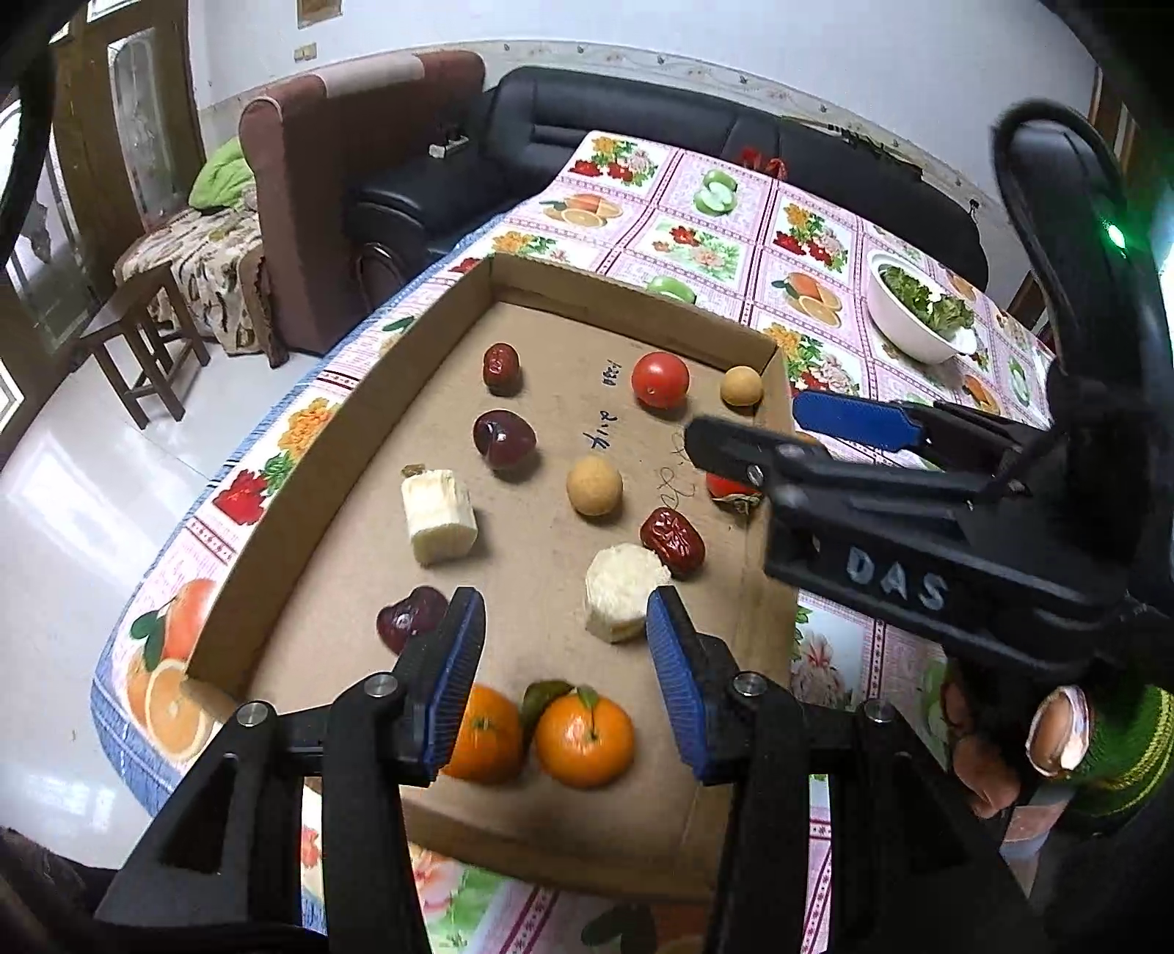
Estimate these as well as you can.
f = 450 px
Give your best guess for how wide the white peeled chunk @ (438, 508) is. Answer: 1.0 in
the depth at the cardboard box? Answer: I'd estimate 6.3 in.
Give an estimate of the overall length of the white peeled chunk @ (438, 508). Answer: Estimated 1.5 in.
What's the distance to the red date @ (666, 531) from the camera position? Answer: Looks like 7.5 in.
